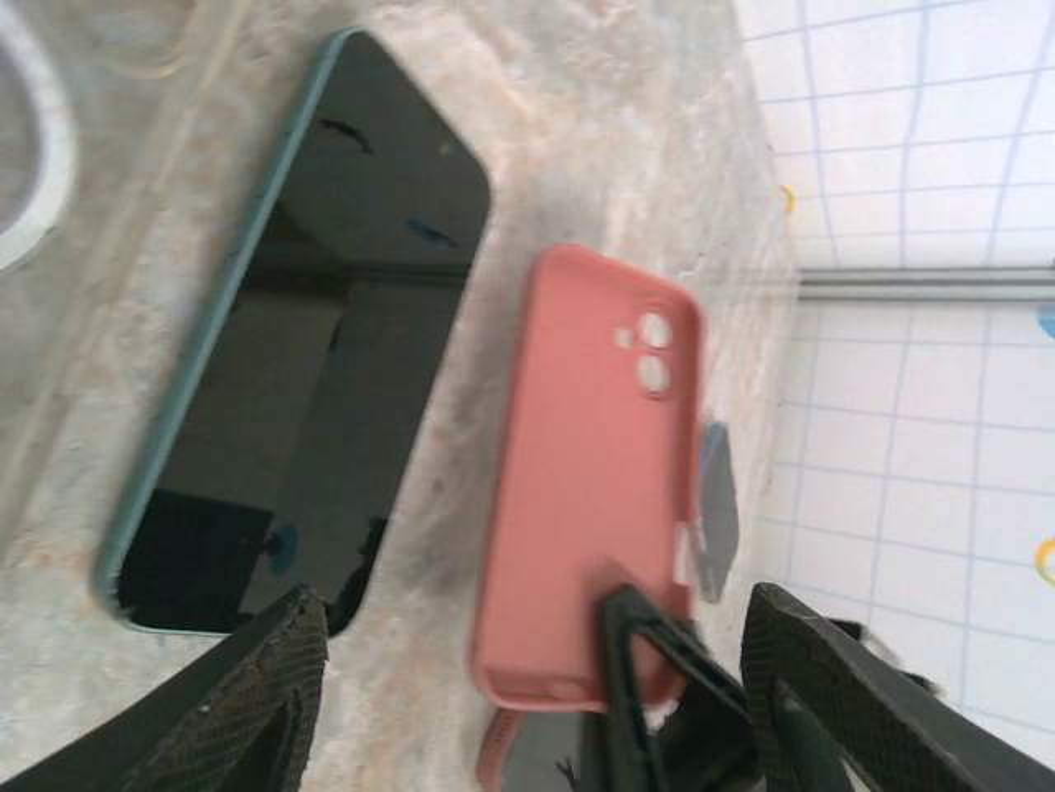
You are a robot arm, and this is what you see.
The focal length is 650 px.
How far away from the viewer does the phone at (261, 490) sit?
The camera is 14.7 centimeters from the phone at (261, 490).
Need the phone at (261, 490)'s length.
Around 14.4 centimeters, longest side.
